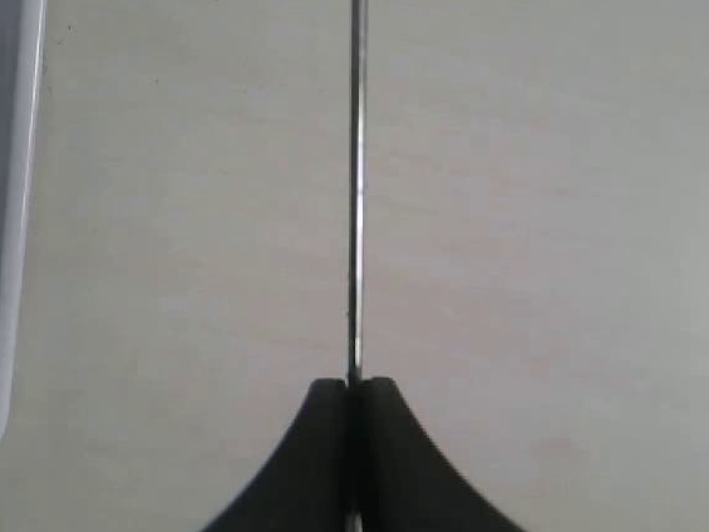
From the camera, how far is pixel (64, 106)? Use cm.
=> About 20.7 centimetres.
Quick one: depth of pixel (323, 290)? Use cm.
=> About 22.2 centimetres from the camera.
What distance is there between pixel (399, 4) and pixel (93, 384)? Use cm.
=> ~17.3 centimetres
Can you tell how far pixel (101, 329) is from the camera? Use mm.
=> Estimated at 226 millimetres.
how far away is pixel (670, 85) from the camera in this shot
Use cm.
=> Estimated at 20.5 centimetres.
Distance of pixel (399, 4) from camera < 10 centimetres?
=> no
